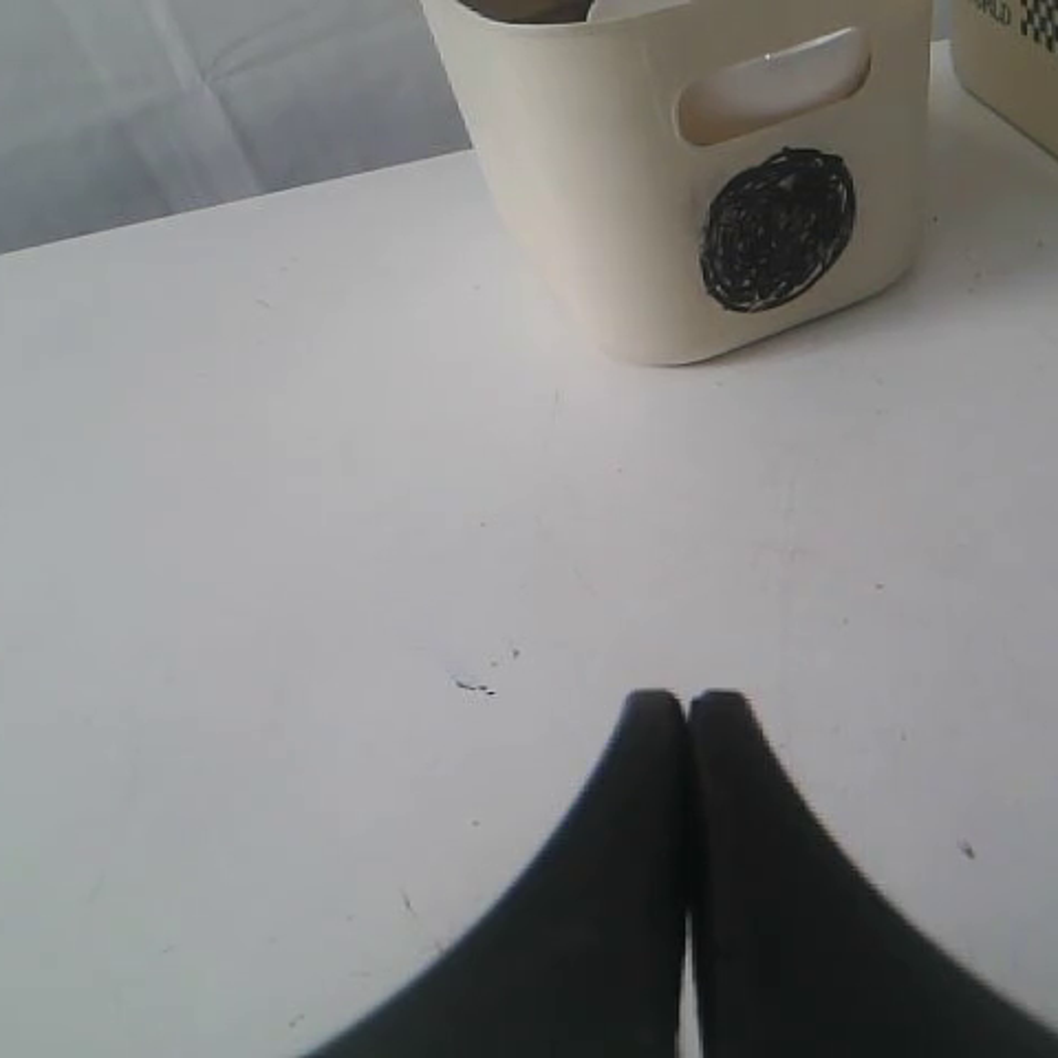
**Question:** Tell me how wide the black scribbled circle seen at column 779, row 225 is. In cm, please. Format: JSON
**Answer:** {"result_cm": 7.2}

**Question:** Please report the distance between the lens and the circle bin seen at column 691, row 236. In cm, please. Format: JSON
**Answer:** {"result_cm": 41.8}

